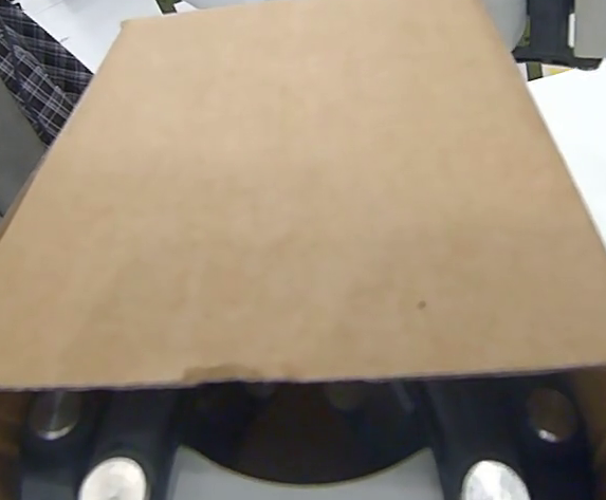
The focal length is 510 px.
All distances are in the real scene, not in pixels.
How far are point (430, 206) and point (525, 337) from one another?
22 mm

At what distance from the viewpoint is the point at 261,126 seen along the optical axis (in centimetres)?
8.7

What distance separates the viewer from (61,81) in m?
0.694

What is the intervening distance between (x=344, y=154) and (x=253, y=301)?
2.8cm

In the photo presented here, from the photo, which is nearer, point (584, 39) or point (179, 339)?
point (179, 339)

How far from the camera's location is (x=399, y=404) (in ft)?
0.254

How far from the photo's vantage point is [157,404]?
7.1cm

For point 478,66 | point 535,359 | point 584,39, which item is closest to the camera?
point 535,359

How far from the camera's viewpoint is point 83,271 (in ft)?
0.249

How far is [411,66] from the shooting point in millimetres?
90

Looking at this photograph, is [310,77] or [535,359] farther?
[310,77]

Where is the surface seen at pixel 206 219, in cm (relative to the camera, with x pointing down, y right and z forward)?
(-0.5, -1.5, 7.8)

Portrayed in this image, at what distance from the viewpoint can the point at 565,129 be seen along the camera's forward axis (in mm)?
435

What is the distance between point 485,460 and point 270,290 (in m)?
0.032

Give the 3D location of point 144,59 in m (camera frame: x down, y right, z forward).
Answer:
(-0.041, -0.035, 0.104)

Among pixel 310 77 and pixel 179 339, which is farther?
pixel 310 77

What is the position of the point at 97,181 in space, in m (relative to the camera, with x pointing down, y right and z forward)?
(-0.012, -0.035, 0.087)

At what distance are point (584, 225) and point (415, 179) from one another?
0.080ft

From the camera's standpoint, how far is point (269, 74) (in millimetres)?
95

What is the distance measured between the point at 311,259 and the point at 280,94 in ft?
0.120

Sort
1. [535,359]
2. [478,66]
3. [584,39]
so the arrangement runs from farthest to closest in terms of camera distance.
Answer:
1. [584,39]
2. [478,66]
3. [535,359]

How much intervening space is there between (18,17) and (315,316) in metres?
0.757

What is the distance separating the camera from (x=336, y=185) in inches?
3.03
